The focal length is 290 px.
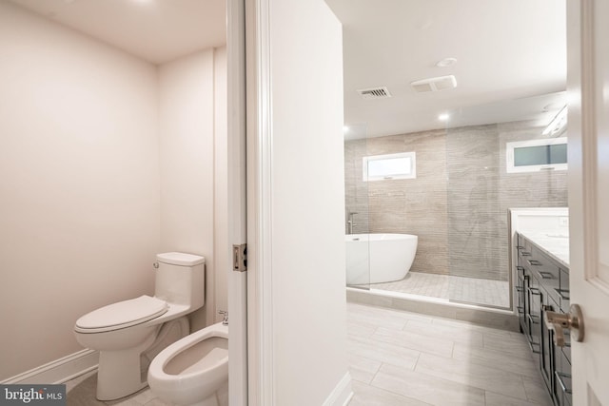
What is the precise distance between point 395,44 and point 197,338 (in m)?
2.40

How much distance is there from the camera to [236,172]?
1.06 metres

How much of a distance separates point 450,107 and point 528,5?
6.48ft

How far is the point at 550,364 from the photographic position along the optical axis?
150 centimetres

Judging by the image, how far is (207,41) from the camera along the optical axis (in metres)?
2.24

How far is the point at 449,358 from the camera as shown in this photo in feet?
7.30

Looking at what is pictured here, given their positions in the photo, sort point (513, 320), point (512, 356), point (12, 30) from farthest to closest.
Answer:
point (513, 320), point (512, 356), point (12, 30)

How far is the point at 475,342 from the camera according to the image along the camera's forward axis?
98.2 inches

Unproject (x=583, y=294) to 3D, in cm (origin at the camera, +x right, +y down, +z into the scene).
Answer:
(55, 18, 57)

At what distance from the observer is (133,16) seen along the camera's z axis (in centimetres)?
197

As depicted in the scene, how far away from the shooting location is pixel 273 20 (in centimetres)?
114

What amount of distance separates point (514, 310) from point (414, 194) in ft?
7.77

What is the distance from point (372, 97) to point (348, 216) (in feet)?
4.69

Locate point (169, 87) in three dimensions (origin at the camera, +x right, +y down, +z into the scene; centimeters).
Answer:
(-119, -103, 255)

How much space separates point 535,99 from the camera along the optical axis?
287 centimetres

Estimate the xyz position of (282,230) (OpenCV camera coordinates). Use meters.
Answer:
(-0.09, 0.11, 1.19)

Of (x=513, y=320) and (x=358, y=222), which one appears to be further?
(x=358, y=222)

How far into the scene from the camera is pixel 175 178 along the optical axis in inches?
98.9

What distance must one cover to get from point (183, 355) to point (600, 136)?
77.3 inches

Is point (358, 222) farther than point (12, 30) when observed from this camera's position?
Yes

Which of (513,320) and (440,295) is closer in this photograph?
(513,320)

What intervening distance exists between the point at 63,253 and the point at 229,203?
176cm

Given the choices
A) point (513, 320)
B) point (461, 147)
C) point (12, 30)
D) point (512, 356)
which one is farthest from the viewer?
point (461, 147)
